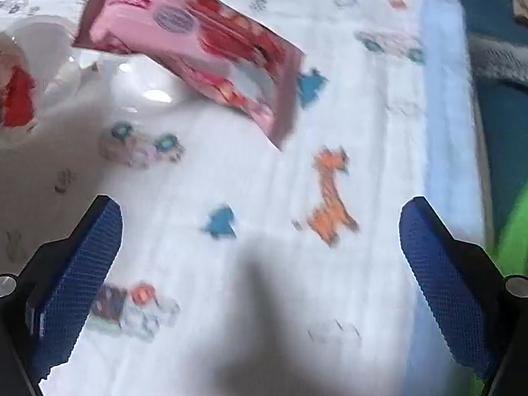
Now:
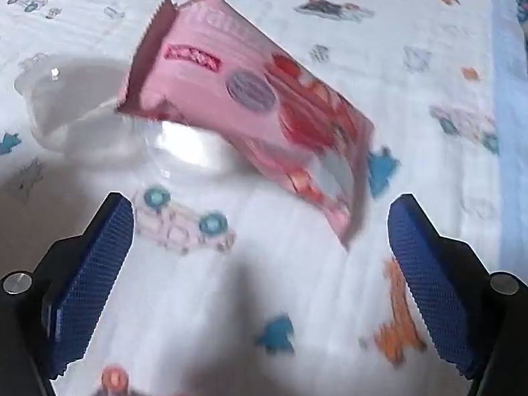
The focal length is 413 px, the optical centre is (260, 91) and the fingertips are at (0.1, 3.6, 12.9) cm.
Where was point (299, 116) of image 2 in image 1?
[218, 37]
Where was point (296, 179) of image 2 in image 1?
[223, 89]
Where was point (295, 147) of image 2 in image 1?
[214, 59]
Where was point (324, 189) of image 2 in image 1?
[246, 93]
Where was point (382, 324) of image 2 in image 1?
[314, 207]
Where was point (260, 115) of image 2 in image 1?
[182, 35]
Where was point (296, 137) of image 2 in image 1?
[214, 50]
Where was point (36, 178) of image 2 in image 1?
[27, 133]
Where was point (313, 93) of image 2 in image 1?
[234, 22]
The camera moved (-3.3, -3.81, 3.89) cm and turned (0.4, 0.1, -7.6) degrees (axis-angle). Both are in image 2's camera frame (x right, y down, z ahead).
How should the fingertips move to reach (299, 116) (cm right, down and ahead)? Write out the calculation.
Same point in image 1: (218, 37)
Lens distortion: small
Without the rotation = (218, 37) rotated by (-0.4, -0.1, 7.6) degrees = (225, 35)
Disparity in y = 35 - 116 = -81 px
Pixels from centre = 35 - 91 = -56 px
Depth = (focal length × move down - pixels from centre × move ahead) / disparity = (413 × (-3.81) - (-56) × 3.89) / (-81) = (-1573.53 - (-217.84)) / (-81) = -1355.69 / (-81) = 16.7 cm
Right of the camera = (x - centre x) × depth / focal length = (299 - 260) × 16.7 / 413 = 1.6 cm
Down from the camera = (y - centre y) × depth / focal length = (116 - 91) × 16.7 / 413 = 1.0 cm
From the fingertips = (right, down, depth) - fingertips = (1.6, 1.0, 16.7) - (0.1, 3.6, 12.9) = (1.5, -2.6, 3.8) cm
Between the fingers? no
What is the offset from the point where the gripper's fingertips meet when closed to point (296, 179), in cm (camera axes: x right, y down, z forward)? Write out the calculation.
Same point in image 1: (223, 89)
Lens distortion: small
Without the rotation = (223, 89) rotated by (-0.4, -0.1, 7.6) degrees = (223, 87)
Disparity in y = 87 - 179 = -92 px
Pixels from centre = 87 - 91 = -4 px
Depth = (focal length × move down - pixels from centre × move ahead) / disparity = (413 × (-3.81) - (-4) × 3.89) / (-92) = (-1573.53 - (-15.56)) / (-92) = -1557.97 / (-92) = 16.9 cm
Right of the camera = (x - centre x) × depth / focal length = (296 - 260) × 16.9 / 413 = 1.5 cm
Down from the camera = (y - centre y) × depth / focal length = (179 - 91) × 16.9 / 413 = 3.6 cm
From the fingertips = (right, down, depth) - fingertips = (1.5, 3.6, 16.9) - (0.1, 3.6, 12.9) = (1.4, 0.0, 4.0) cm
Between the fingers? no
